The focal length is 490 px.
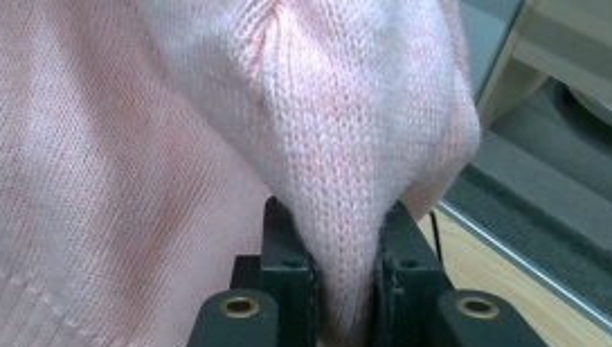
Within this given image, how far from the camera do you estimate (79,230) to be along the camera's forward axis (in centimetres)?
15.5

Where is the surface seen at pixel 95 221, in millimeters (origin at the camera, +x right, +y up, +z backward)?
(-69, -16, -156)

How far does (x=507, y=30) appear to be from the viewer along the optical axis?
134.3 cm

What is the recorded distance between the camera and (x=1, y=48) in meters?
0.144

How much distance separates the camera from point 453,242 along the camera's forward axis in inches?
20.00

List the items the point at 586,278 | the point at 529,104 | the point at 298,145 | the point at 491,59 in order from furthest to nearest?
the point at 529,104 > the point at 491,59 > the point at 586,278 > the point at 298,145

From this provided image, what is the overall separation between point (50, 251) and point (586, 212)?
1.549 meters

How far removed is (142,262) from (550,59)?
1394mm

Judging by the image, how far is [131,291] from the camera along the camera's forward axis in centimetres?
16.0

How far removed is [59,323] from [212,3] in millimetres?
125

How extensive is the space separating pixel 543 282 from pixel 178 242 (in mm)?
1266

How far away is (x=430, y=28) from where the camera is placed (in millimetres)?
97

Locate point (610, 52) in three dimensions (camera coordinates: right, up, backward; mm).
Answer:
(733, 289, -1213)

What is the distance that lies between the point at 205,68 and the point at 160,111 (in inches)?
2.33

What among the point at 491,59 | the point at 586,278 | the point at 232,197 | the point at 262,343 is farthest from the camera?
the point at 491,59

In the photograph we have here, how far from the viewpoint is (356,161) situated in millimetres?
87

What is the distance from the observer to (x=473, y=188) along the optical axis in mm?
1442

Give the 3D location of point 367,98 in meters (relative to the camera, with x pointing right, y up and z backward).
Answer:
(0.011, 0.013, -0.087)

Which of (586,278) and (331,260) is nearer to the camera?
(331,260)

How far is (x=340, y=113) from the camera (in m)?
0.086

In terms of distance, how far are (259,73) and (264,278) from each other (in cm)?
3.6

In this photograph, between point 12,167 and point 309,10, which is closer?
point 309,10

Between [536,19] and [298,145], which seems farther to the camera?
[536,19]
